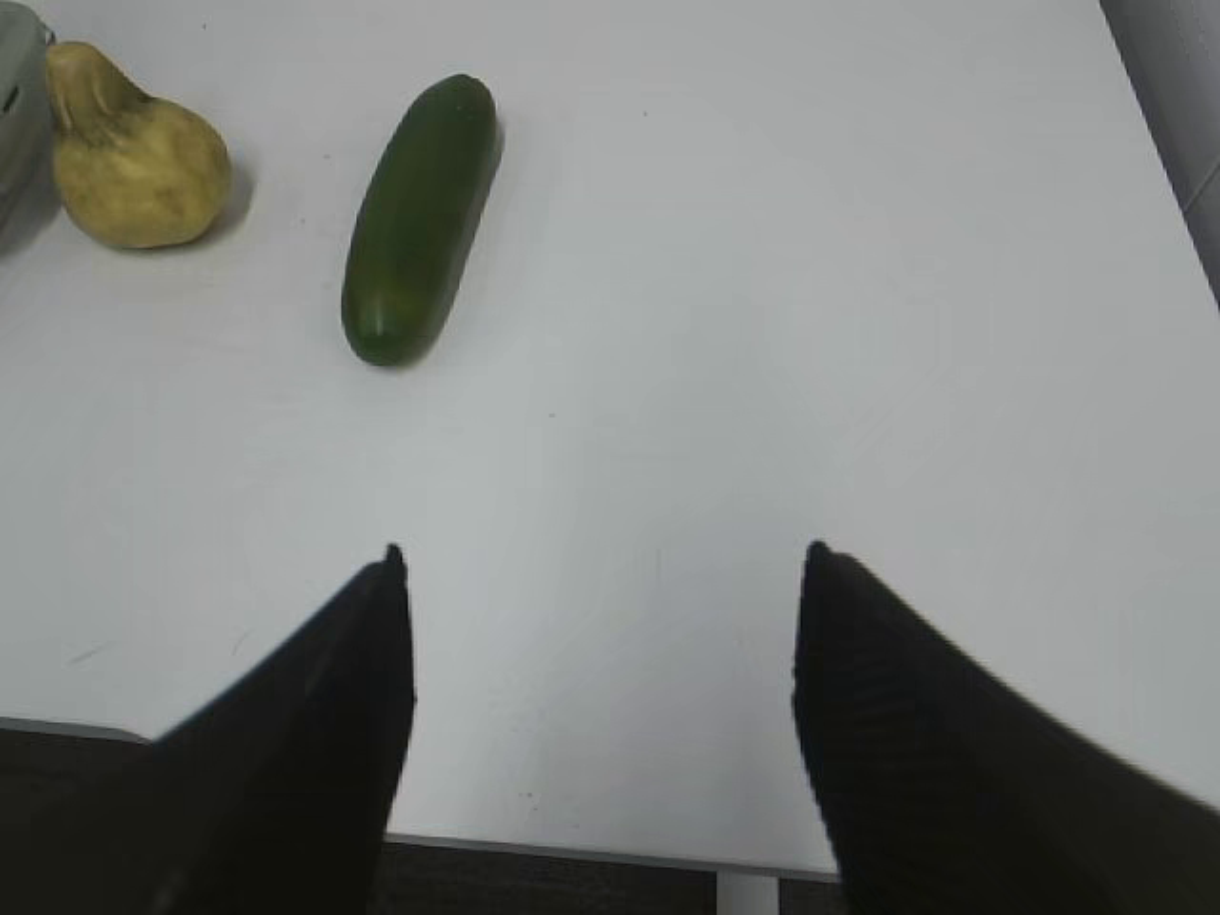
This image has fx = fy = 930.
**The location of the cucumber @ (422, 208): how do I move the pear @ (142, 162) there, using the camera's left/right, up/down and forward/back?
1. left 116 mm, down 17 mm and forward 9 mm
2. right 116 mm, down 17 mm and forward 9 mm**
2

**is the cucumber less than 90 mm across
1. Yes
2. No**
1

